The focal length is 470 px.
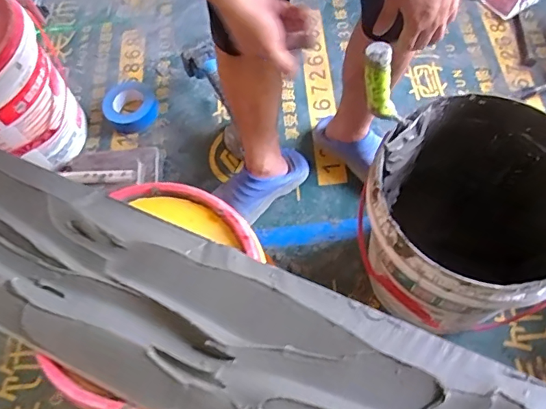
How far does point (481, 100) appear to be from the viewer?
0.705 meters

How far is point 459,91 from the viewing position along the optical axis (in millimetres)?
1137

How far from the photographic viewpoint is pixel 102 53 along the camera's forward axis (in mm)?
1314

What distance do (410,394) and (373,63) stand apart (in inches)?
15.80

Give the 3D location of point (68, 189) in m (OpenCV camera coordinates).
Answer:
(-0.297, -0.021, 0.698)

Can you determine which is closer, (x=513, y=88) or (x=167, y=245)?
(x=167, y=245)

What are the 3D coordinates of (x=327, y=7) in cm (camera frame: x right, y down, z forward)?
(15.5, -55.9, 132.9)

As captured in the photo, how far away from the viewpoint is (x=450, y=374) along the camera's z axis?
539mm

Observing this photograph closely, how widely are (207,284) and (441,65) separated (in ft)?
2.897

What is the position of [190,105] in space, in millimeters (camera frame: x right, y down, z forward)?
(-209, -252, 1204)

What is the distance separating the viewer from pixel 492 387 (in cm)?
52.7

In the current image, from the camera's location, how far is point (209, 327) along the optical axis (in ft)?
1.892

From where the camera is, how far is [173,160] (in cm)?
112.3

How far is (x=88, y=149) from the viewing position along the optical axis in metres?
1.167

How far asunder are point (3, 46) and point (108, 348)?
616 millimetres

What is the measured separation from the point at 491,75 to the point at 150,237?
936 millimetres

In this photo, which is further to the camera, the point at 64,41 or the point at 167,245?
the point at 64,41

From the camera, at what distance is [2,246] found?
2.169 ft

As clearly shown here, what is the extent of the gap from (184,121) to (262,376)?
2.565ft

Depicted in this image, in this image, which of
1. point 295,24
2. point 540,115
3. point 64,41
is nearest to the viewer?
point 295,24

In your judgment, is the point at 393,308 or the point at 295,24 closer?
the point at 295,24

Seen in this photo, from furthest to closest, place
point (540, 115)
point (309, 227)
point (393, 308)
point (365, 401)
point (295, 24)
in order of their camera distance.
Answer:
point (309, 227)
point (393, 308)
point (540, 115)
point (295, 24)
point (365, 401)

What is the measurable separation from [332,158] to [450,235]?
1.256 feet
